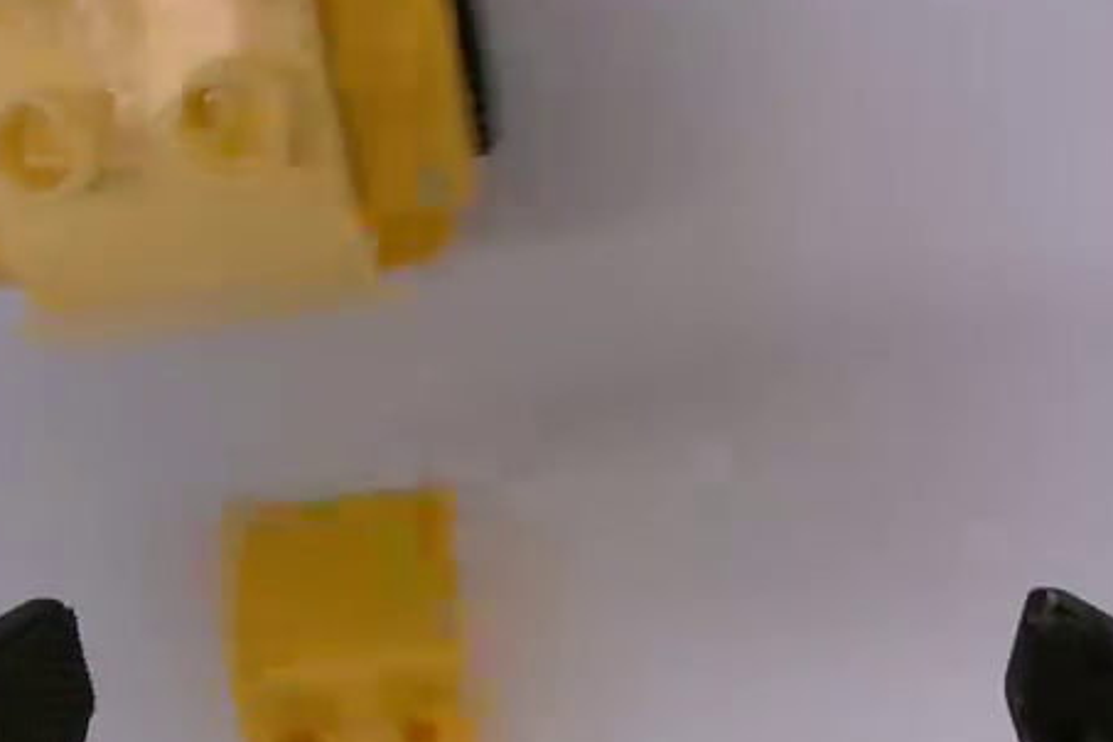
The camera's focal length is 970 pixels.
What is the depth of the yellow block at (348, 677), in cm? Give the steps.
Physical span ~ 2.9 cm
Edge pixels: (229, 691), (468, 663)
Span in pixels = sqrt((468 - 229)**2 + (691 - 663)**2) = 241 px
Depth = focal length * physical span / span in pixels = 970 * 2.9 / 241 = 11.7 cm
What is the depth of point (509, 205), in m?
0.117
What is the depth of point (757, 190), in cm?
12.0
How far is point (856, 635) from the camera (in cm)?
15.2
